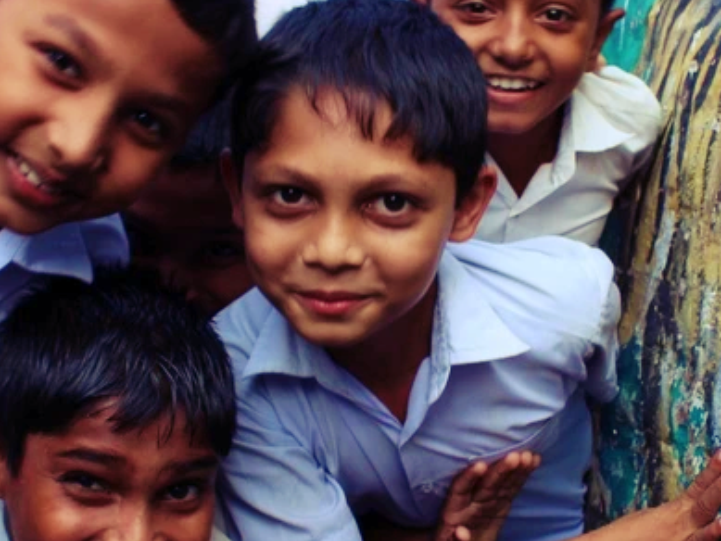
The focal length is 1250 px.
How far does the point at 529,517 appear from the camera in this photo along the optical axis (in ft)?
7.06

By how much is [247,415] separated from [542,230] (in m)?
0.65

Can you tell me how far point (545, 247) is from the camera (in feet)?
6.67

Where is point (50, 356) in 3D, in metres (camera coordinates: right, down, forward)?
(-0.44, 0.12, 1.81)

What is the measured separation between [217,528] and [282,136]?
25.2 inches

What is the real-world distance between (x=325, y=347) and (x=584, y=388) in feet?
1.67

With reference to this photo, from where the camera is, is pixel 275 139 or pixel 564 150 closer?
pixel 275 139

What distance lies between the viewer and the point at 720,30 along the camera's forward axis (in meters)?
1.91

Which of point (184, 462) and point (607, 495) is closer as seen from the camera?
point (184, 462)

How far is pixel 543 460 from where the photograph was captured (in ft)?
6.98

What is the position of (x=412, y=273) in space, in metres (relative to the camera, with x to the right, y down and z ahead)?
(0.07, 0.00, 1.76)

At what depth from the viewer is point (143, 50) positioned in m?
1.72

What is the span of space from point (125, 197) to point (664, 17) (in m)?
1.04

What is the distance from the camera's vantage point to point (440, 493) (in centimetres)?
197

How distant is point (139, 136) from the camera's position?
1758 millimetres

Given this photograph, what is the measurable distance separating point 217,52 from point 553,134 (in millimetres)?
673

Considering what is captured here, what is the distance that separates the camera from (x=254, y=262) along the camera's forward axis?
1.79 meters

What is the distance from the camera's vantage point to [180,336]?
187 cm

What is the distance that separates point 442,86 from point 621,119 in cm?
43

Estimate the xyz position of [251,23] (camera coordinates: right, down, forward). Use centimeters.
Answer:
(-17, -38, 190)
